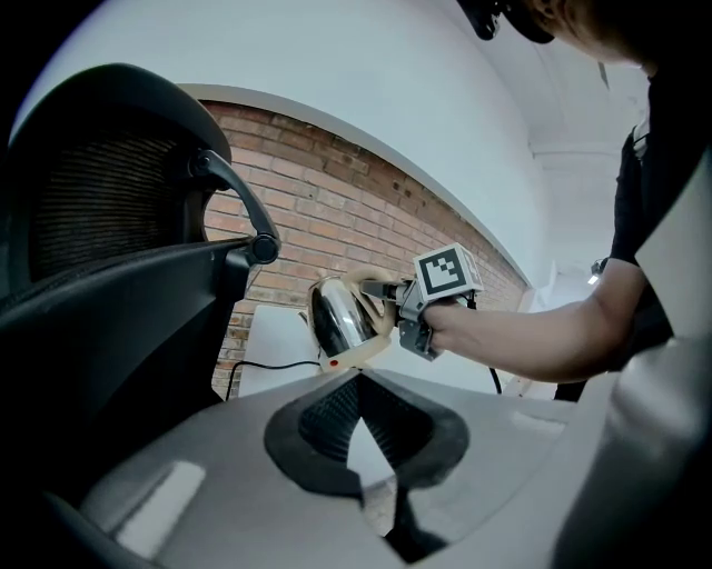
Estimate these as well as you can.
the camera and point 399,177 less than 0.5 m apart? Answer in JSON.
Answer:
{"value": false}
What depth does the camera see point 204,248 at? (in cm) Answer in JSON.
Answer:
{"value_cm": 8.3}
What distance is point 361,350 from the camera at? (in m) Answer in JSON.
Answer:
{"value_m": 0.279}
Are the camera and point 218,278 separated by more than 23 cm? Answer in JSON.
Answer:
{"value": false}
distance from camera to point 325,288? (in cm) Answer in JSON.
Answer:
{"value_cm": 31.2}
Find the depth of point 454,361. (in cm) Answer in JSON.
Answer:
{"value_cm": 55.9}
